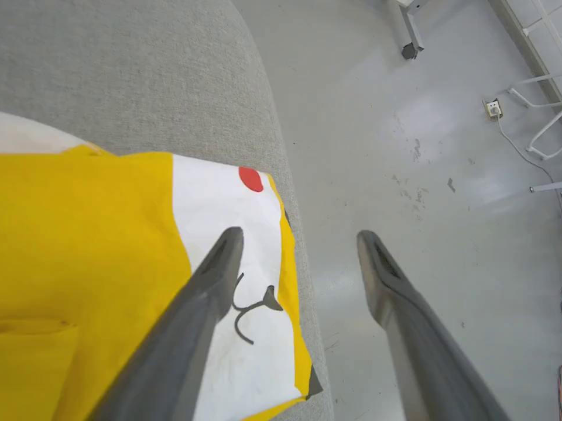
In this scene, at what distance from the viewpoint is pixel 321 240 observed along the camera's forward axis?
691 millimetres

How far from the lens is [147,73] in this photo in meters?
0.202

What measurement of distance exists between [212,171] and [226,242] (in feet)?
0.384

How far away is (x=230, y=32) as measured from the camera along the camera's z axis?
0.271 metres

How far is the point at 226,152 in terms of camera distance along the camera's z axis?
0.732 feet

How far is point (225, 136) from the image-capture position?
22.7 centimetres

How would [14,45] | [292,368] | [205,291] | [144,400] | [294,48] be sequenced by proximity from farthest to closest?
[294,48]
[292,368]
[14,45]
[205,291]
[144,400]

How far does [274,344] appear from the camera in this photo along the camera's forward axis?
205 mm

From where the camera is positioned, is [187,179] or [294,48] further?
[294,48]

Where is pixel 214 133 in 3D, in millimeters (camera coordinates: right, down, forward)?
(-50, -59, 221)

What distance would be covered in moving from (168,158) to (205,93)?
0.237 feet

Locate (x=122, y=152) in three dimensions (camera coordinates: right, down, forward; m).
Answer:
(-0.096, -0.035, 0.178)

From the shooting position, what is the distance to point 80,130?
16.6cm

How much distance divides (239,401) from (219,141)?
0.180 meters

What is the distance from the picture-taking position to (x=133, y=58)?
19.8cm

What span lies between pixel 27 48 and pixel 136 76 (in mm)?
58

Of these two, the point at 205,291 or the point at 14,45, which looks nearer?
the point at 205,291

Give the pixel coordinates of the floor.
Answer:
(383, 147)
